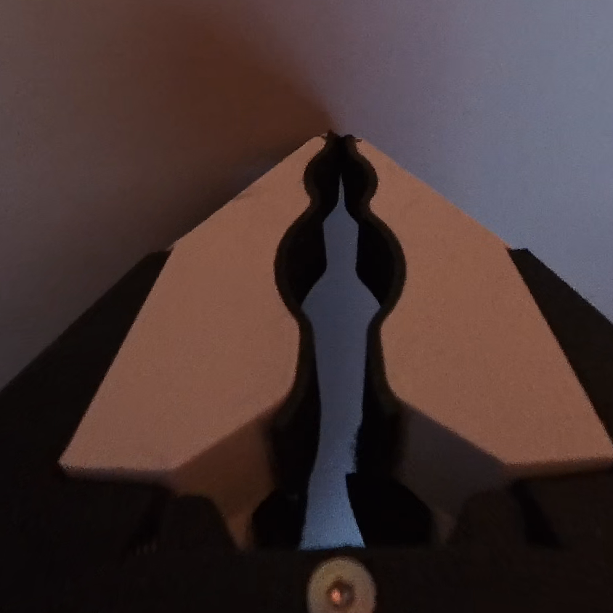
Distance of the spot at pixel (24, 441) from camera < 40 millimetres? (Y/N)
N
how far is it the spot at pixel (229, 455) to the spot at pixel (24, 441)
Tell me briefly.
Just about 24 millimetres.
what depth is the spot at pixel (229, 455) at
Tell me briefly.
It's roughly 72 millimetres from the lens.
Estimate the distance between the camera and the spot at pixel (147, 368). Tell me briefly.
It's about 81 millimetres away.
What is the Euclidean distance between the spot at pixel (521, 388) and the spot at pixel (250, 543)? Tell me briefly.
They're about 98 millimetres apart.
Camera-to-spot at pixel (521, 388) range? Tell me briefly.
Maybe 74 millimetres.
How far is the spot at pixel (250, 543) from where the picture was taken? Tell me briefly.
153 millimetres or so.
